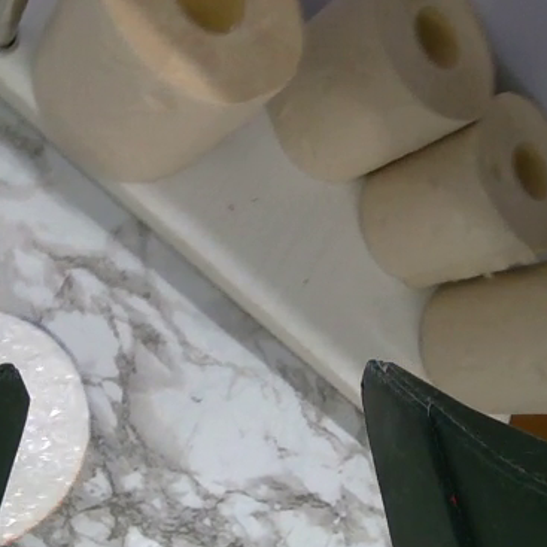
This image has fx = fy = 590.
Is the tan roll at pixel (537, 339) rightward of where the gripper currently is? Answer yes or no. Yes
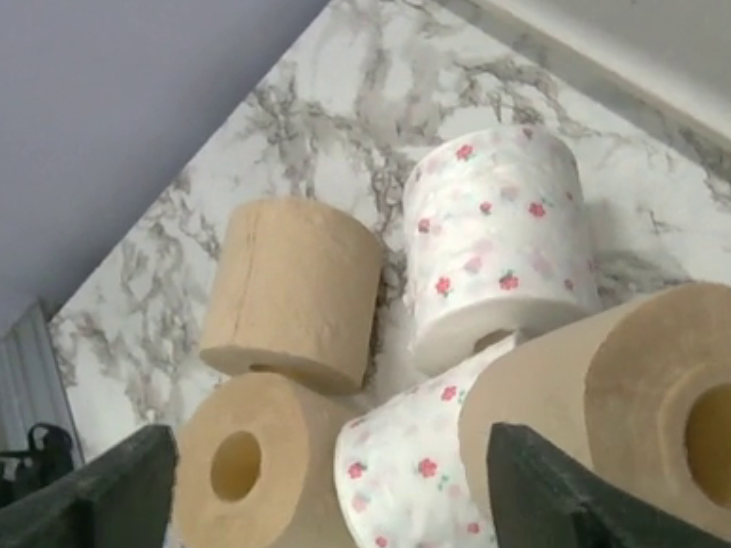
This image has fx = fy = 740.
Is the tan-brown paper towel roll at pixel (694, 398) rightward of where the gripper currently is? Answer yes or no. Yes
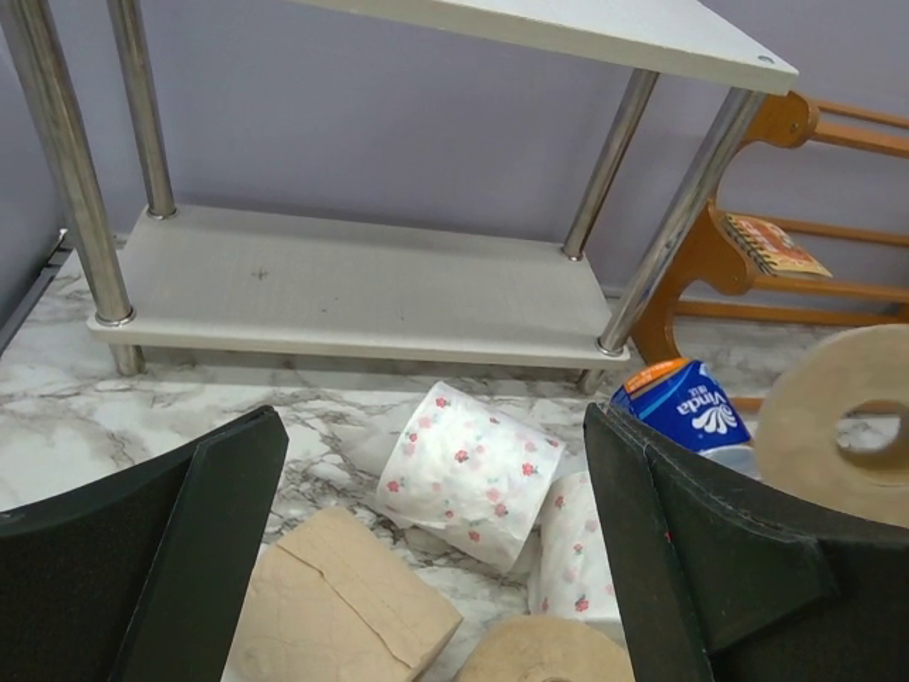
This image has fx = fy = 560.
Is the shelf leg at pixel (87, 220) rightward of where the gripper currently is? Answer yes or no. No
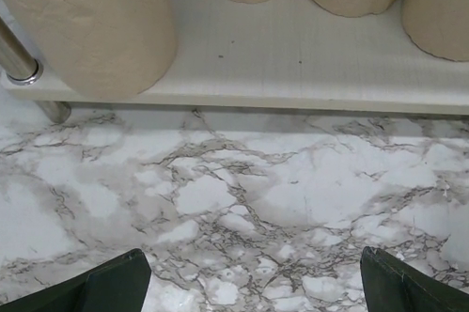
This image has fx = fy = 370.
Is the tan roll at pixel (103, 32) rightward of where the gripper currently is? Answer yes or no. No
